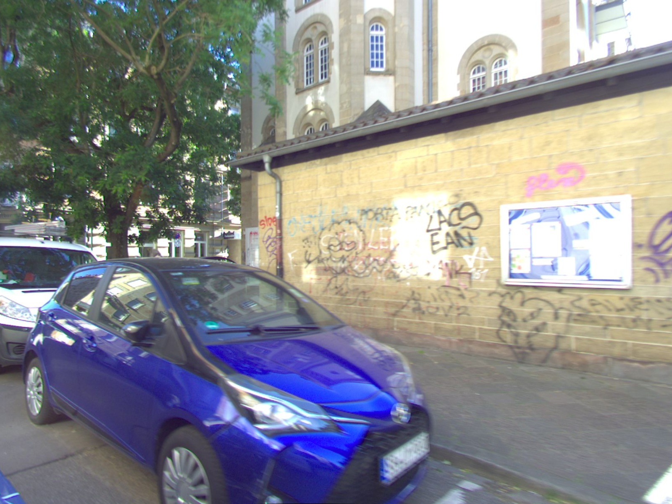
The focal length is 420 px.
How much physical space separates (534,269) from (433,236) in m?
1.43

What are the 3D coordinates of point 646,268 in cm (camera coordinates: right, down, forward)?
(339, 18, 482)

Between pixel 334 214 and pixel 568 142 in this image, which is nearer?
pixel 568 142

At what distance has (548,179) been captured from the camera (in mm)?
5403

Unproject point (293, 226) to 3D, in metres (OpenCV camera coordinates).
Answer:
(-0.82, -0.48, 8.05)

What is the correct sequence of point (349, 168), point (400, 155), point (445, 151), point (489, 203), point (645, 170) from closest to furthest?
1. point (645, 170)
2. point (489, 203)
3. point (445, 151)
4. point (400, 155)
5. point (349, 168)

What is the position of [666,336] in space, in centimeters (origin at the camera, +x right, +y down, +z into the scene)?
(355, 88, 476)

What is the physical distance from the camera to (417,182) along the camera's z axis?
6467 millimetres

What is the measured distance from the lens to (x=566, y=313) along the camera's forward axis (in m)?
5.29

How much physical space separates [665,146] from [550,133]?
44.5 inches

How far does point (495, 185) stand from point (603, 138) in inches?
49.4

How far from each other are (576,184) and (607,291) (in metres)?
1.26

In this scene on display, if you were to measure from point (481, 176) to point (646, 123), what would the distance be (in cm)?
181

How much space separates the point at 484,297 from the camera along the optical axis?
19.2 ft

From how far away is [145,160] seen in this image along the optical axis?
10.3m

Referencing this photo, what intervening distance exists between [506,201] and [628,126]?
4.79 ft

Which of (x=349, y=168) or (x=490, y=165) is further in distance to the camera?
(x=349, y=168)

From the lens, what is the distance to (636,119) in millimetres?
4849

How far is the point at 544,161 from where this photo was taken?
5432 millimetres

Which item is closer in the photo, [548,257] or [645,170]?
[645,170]

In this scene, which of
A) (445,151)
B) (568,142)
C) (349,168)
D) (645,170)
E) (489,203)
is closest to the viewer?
(645,170)

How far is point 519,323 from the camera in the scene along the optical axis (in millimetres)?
5639

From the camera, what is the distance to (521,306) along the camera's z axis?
557 cm
